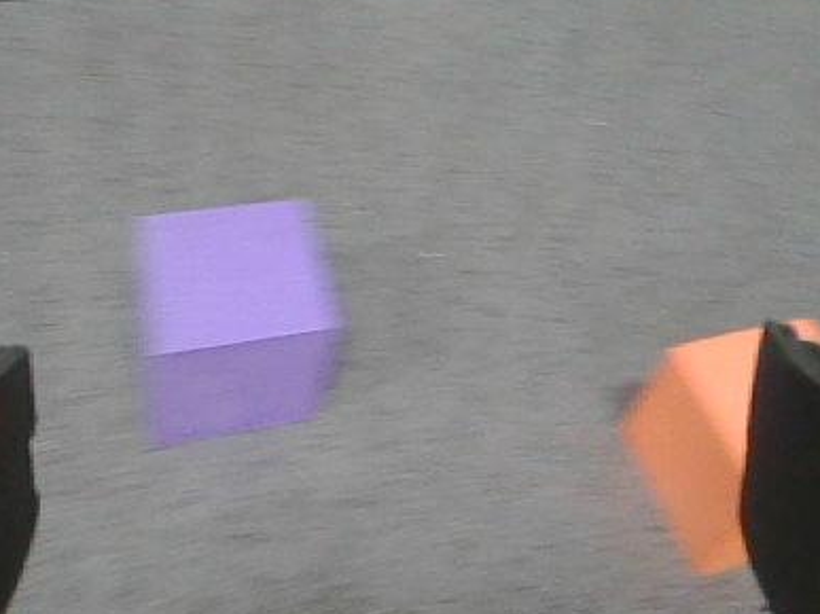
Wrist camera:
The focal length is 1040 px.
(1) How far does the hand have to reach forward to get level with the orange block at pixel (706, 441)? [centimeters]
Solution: 20.7cm
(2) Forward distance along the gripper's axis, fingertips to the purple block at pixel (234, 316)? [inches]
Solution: 8.4in
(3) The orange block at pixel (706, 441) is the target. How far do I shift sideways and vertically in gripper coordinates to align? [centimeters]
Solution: Right by 11.3cm / down by 14.0cm
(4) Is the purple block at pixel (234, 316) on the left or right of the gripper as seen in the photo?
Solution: Left
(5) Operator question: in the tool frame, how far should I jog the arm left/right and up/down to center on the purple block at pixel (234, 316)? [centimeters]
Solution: Left by 4.8cm / down by 9.4cm
